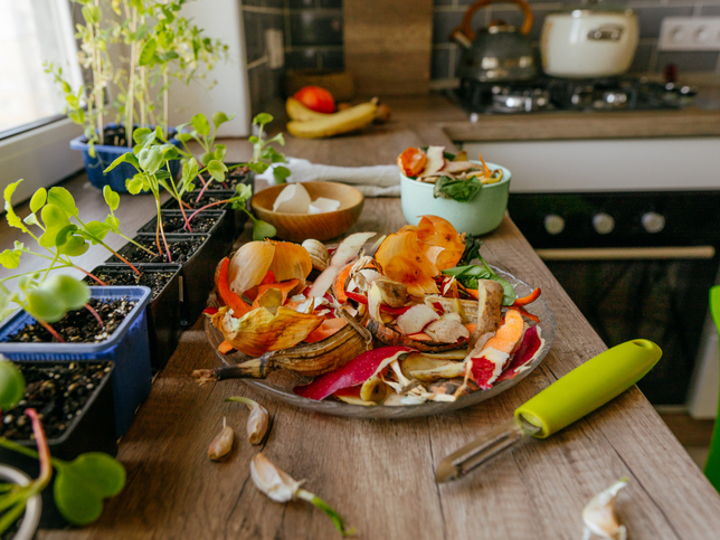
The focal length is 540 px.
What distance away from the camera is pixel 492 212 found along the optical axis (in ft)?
2.65

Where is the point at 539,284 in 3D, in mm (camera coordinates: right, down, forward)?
(227, 18, 686)

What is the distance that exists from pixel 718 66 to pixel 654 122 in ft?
3.20

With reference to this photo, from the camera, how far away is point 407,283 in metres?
0.57

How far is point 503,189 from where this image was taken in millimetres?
796

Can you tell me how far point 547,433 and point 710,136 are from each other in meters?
1.39

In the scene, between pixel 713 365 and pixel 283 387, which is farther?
pixel 713 365

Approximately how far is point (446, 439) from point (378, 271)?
7.9 inches

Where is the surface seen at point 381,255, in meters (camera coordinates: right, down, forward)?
(0.02, -0.02, 0.58)

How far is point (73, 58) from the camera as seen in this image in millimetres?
1173

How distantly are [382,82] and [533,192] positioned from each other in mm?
827

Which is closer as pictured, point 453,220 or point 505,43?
point 453,220

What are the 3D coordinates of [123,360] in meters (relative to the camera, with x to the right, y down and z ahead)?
(-0.19, 0.07, 0.43)

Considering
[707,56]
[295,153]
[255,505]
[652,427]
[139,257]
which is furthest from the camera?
[707,56]

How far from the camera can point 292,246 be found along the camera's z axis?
61 cm

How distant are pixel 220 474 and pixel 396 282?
0.79 feet

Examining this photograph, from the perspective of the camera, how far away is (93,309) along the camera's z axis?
0.46 metres

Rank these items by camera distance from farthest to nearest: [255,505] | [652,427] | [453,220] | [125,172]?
[125,172]
[453,220]
[652,427]
[255,505]

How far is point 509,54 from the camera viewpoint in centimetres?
174

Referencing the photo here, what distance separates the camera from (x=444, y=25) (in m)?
2.07

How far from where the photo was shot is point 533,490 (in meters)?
0.38

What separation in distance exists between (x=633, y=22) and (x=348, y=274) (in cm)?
164

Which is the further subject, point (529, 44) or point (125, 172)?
point (529, 44)
